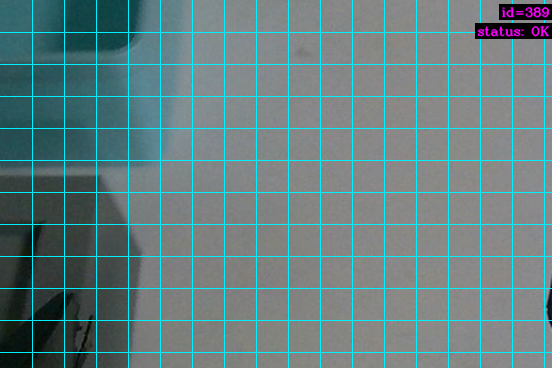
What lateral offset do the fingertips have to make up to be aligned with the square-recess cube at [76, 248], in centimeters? left by 7.1cm
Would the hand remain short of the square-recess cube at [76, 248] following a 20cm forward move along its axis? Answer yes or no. no
